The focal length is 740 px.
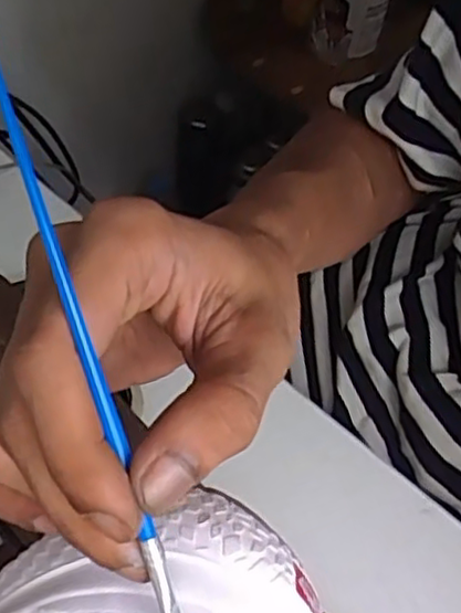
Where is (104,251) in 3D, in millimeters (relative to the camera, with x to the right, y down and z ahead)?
(-32, -14, 189)

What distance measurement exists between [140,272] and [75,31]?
3.152 feet

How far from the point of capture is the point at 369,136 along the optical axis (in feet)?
1.339

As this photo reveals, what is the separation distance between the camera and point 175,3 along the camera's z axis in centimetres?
112.5

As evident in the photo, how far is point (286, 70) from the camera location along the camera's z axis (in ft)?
3.127

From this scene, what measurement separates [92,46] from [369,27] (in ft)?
1.353

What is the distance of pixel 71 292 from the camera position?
0.597 feet

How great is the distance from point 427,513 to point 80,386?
0.320 m

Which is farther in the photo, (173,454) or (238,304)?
(238,304)

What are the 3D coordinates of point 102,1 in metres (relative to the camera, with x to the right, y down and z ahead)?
(-0.180, -0.426, 1.044)

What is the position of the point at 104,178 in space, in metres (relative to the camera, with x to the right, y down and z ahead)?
(-0.211, -0.214, 1.236)

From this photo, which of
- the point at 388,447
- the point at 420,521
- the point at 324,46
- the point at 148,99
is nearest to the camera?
the point at 420,521

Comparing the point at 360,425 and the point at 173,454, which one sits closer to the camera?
the point at 173,454

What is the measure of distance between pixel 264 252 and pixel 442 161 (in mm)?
214

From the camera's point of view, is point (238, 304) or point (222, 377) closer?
point (222, 377)

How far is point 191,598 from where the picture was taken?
21.0 cm

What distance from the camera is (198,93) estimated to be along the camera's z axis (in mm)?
1261

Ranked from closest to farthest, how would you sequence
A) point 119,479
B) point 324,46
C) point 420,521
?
point 119,479 < point 420,521 < point 324,46

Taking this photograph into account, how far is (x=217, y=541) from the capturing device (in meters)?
0.221

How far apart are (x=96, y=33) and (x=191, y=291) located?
0.968 metres

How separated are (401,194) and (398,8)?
0.663 m

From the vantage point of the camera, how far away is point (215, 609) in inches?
8.27

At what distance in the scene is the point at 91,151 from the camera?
119.5 cm
